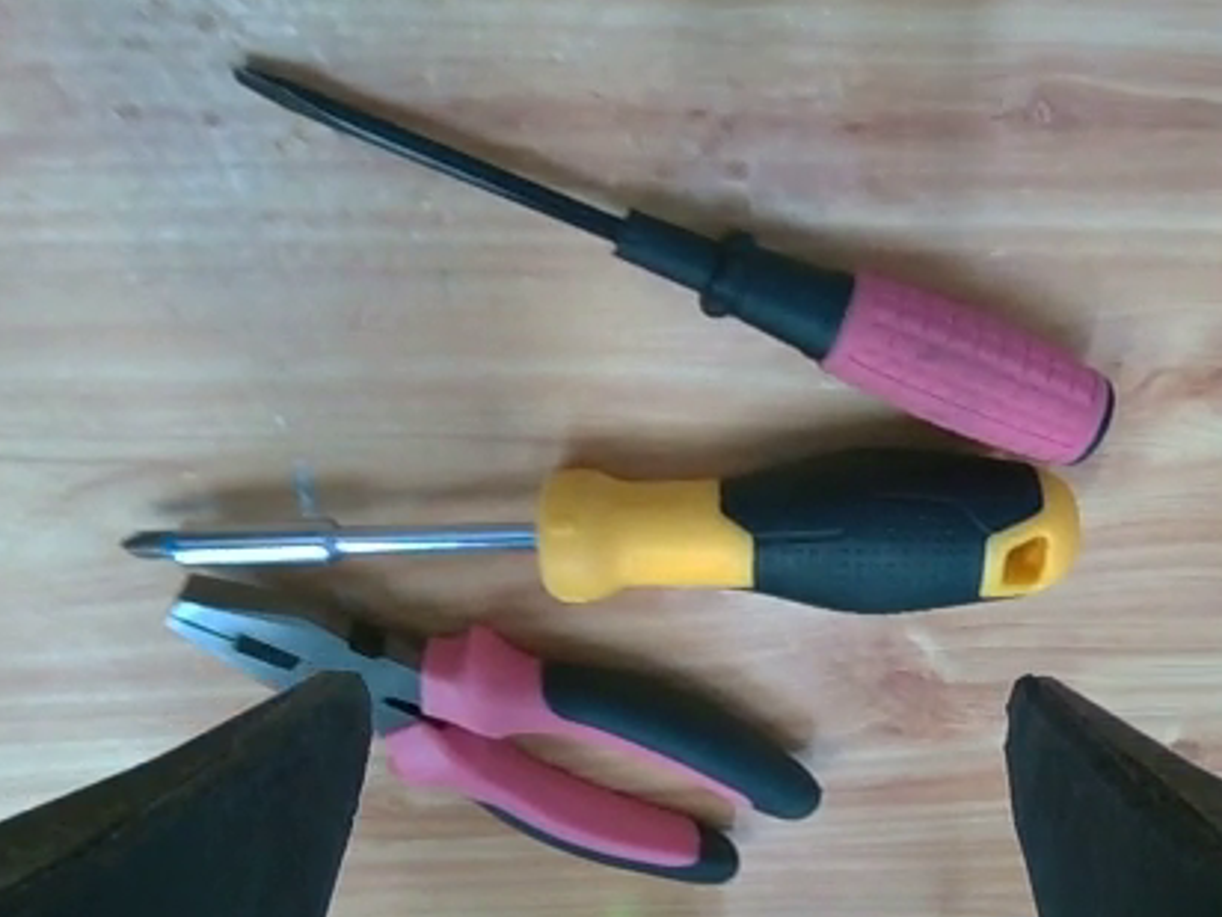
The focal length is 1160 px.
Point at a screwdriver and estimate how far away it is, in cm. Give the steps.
Location: (941, 360)
Opposite edges: (251, 63), (1104, 429)
Apparent size = √((1104 - 251)² + (429 - 63)²) = 928 px
Real size ≈ 16.0 cm
Depth = focal length · real size / apparent size = 1160 · 16.0 / 928 = 20.0 cm
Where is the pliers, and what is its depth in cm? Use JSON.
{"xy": [467, 692], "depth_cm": 25.8}
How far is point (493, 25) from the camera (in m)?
0.184
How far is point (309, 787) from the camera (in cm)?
12.9
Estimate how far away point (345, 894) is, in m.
0.338
